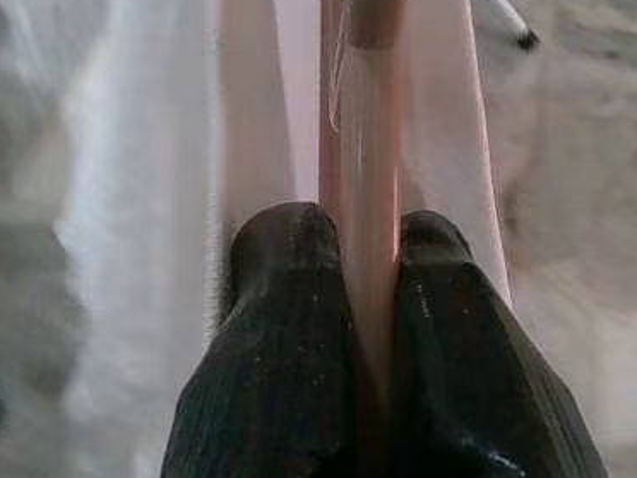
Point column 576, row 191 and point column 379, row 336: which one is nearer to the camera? Point column 379, row 336
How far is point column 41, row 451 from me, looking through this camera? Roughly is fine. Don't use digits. Seventy-five centimetres
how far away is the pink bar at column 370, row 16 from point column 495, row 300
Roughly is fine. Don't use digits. Three centimetres
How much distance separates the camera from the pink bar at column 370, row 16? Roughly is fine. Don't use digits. Eight centimetres
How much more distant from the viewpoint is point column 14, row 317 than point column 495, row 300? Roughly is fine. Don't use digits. Seventy-five centimetres
